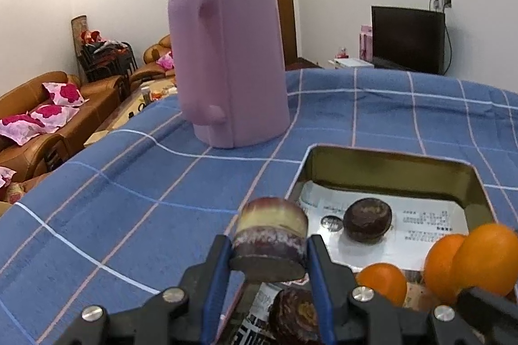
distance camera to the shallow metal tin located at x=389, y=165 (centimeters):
22.2
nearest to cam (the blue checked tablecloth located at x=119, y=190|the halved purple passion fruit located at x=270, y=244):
halved purple passion fruit
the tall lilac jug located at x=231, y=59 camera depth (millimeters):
290
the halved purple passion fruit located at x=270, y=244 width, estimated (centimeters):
3.1
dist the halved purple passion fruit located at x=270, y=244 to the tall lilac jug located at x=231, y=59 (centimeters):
24.6
